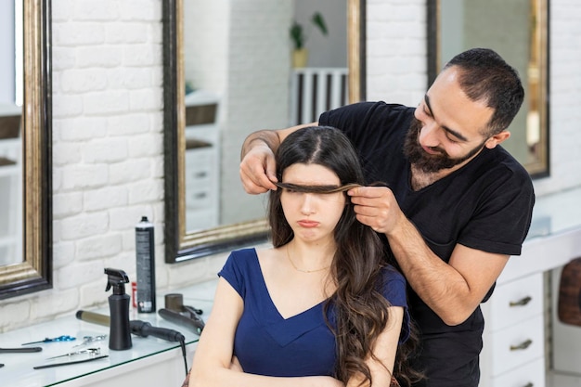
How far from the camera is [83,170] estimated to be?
2.92 metres

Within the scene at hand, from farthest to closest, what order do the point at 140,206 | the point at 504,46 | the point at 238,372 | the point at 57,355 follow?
1. the point at 504,46
2. the point at 140,206
3. the point at 57,355
4. the point at 238,372

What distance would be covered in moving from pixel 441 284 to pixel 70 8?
1360 millimetres

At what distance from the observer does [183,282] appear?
3.29 metres

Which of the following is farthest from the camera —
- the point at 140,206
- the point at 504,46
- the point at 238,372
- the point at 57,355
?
the point at 504,46

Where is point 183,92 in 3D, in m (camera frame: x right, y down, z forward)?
(-0.34, -0.32, 3.13)

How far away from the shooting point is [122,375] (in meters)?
2.52

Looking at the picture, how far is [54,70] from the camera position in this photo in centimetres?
281

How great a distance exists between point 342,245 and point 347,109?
46 cm

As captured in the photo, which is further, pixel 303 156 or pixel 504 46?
pixel 504 46

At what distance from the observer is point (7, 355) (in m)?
2.55

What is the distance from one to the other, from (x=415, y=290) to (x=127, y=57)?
1.25 m

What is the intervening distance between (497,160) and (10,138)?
1.31 metres

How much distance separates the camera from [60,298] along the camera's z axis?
292 centimetres

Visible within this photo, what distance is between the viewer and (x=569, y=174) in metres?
5.22

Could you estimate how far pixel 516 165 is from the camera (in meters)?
2.37

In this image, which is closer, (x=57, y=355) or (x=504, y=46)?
(x=57, y=355)

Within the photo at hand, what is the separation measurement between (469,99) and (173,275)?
1.38 meters

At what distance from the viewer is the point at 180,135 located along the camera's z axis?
3.14m

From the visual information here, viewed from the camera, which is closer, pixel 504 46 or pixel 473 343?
pixel 473 343

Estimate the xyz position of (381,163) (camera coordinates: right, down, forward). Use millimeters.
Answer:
(230, -75, 2457)

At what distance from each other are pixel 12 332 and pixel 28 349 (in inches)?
9.0

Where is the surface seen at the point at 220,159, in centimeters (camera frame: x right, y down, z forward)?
(-24, -12, 331)
